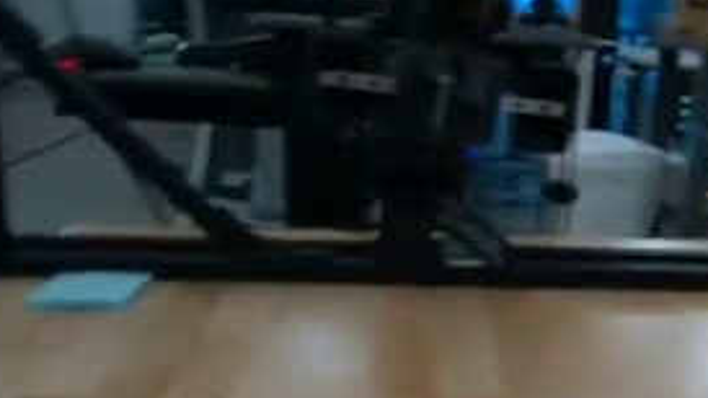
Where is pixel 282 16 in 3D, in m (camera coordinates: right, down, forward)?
(-0.084, -0.231, 1.149)

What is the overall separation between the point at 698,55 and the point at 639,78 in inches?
37.37

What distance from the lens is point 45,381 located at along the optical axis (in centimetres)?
56.8

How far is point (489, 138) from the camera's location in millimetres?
596

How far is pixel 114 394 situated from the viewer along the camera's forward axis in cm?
54.8

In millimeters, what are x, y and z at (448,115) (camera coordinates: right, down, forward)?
(61, -52, 536)

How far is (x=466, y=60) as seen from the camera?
565mm

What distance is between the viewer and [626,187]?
2.402 metres

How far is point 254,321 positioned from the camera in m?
0.670

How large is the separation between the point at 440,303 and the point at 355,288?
8.1 cm

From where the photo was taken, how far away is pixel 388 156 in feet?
2.346

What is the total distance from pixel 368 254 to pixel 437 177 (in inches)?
3.88

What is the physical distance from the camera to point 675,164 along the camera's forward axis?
8.472 ft

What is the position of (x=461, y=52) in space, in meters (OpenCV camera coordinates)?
(0.075, -0.099, 0.587)

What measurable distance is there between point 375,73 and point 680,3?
7.114ft

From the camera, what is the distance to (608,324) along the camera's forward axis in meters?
0.657

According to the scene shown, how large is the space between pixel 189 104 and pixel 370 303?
0.568 m
